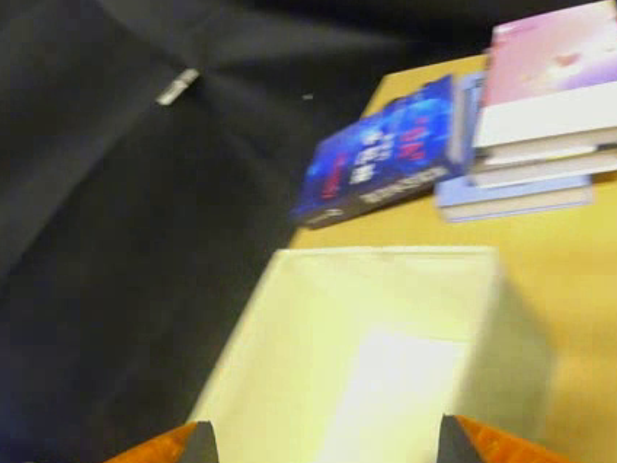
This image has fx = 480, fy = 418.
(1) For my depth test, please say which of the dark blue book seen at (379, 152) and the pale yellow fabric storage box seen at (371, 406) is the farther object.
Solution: The dark blue book
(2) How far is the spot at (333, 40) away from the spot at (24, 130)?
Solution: Approx. 65.6 centimetres
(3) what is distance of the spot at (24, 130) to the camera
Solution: Approx. 82.5 centimetres
